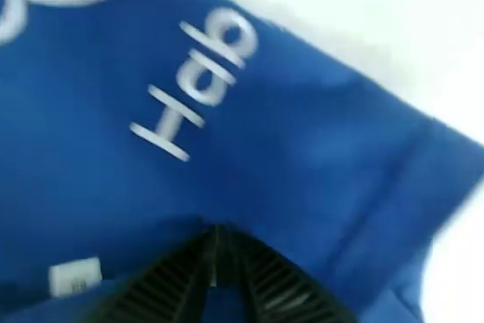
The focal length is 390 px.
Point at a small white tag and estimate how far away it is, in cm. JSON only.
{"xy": [74, 276], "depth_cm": 13.9}
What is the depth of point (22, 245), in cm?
13.8
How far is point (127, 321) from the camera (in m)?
0.088
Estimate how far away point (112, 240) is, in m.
0.141
